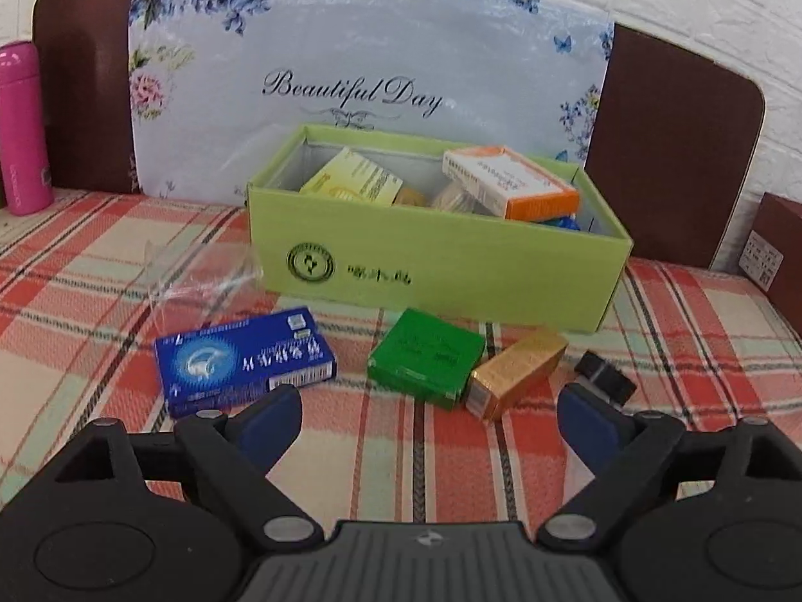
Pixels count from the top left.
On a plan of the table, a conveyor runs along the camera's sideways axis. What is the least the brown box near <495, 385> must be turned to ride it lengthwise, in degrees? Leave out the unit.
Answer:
40
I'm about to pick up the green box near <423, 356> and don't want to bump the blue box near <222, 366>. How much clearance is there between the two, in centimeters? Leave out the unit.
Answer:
2.2
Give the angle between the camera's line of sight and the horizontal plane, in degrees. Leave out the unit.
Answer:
37
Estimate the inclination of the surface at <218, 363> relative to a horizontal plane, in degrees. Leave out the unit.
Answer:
2
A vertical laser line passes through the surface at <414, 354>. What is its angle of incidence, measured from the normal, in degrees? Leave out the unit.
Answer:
1
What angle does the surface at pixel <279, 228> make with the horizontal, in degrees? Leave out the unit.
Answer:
90
